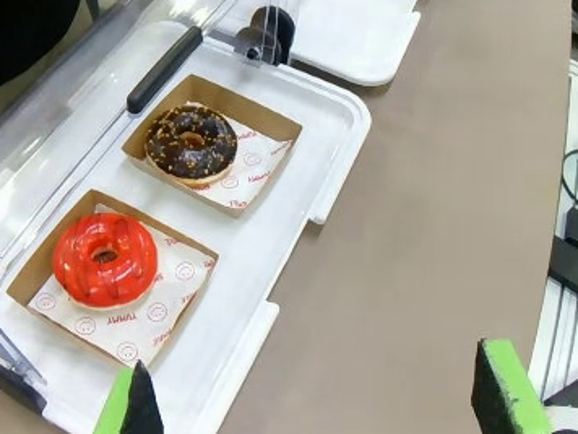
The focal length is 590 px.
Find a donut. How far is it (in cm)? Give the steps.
Pixel: (106, 257)
Opposite edges: (52, 260), (156, 260)
Apparent size = 156 - 52 = 104 px
Physical size ~ 9.3 cm
Depth = focal length * physical size / apparent size = 590 * 9.3 / 104 = 52.8 cm
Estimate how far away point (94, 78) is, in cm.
43.2
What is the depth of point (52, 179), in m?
0.377
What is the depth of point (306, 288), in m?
0.545
